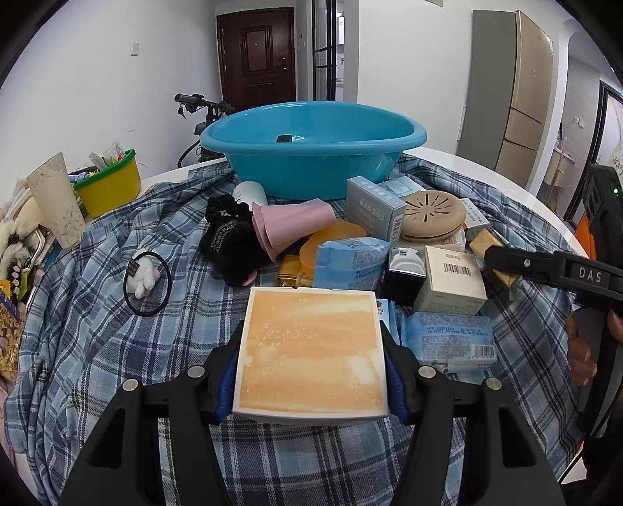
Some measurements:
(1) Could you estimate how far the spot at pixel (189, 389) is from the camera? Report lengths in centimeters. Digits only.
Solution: 6.3
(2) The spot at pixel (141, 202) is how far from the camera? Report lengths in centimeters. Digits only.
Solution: 29.5
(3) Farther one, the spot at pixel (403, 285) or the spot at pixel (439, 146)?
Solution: spot at pixel (439, 146)
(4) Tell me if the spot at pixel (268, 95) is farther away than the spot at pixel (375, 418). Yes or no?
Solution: yes
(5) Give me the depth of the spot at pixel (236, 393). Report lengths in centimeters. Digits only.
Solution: 7.5
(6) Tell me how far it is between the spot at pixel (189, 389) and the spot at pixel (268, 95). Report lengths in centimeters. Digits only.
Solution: 420.2
